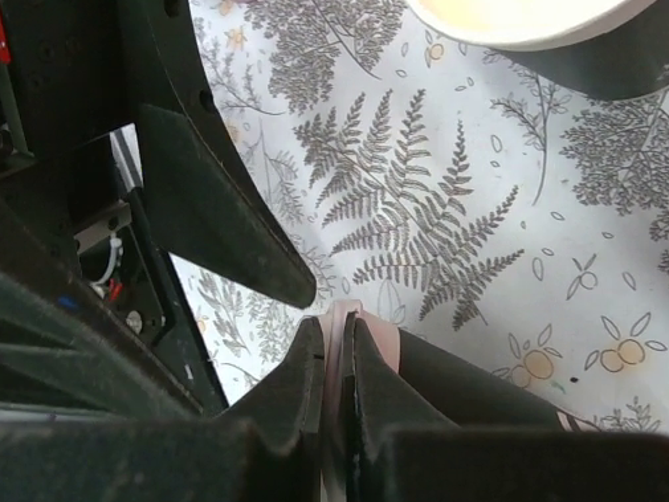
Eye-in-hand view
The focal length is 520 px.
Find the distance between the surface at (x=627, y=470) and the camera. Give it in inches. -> 1.2
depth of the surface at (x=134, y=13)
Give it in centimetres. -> 16.6
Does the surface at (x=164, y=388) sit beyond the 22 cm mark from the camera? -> no
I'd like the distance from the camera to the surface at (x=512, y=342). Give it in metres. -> 0.228
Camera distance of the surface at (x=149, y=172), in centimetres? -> 19.5
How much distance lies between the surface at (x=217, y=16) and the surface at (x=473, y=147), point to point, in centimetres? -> 22.7
